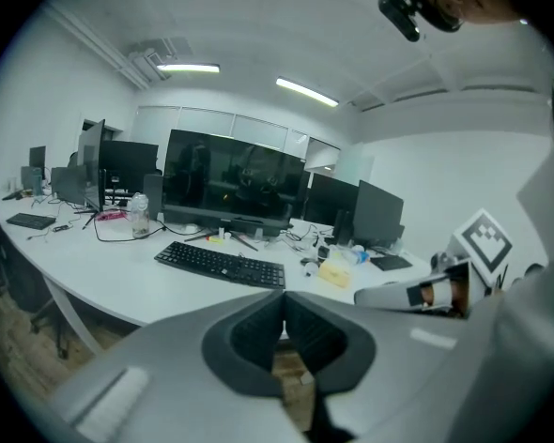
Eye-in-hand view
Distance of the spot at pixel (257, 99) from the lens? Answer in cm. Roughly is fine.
249 cm

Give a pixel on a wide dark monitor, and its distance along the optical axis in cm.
(227, 184), 59 cm

